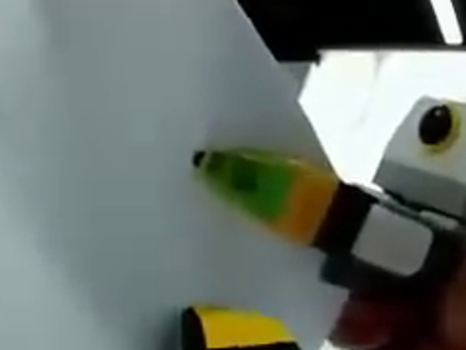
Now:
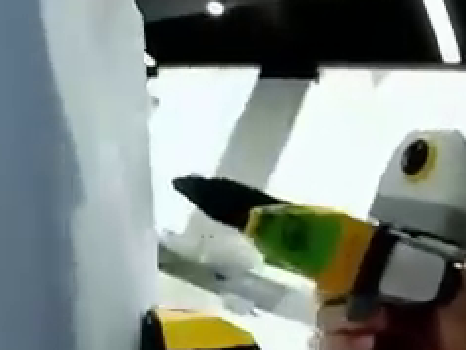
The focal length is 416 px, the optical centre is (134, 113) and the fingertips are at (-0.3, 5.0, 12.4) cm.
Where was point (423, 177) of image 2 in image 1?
[444, 150]
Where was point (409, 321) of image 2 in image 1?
[417, 303]
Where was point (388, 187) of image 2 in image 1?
[398, 155]
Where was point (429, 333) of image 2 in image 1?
[435, 313]
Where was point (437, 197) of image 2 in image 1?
[456, 173]
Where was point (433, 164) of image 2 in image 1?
[457, 136]
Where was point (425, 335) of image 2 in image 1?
[431, 316]
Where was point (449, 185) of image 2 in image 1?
out of view
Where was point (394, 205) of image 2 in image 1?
[403, 175]
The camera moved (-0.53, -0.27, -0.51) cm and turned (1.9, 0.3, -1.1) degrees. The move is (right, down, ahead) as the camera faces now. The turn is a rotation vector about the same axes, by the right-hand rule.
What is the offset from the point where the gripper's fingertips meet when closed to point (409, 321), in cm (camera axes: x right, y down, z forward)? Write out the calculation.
Match in image 1: (417, 303)
Lens distortion: too large to triangulate
Estimated depth ≈ 16.3 cm
Right of the camera ≈ 14.6 cm
Down from the camera ≈ 11.0 cm
Offset = (right, down, depth) - fingertips = (14.6, 11.0, 16.3) - (-0.3, 5.0, 12.4) = (14.9, 6.0, 3.9) cm
Would closing now pinch that exact spot? no
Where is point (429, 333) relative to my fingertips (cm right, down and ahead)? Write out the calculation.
Match in image 1: (435, 313)
Lens distortion: too large to triangulate
Estimated depth ≈ 15.6 cm
Right of the camera ≈ 15.8 cm
Down from the camera ≈ 11.7 cm
Offset = (right, down, depth) - fingertips = (15.8, 11.7, 15.6) - (-0.3, 5.0, 12.4) = (16.1, 6.7, 3.2) cm
Would closing now pinch that exact spot? no
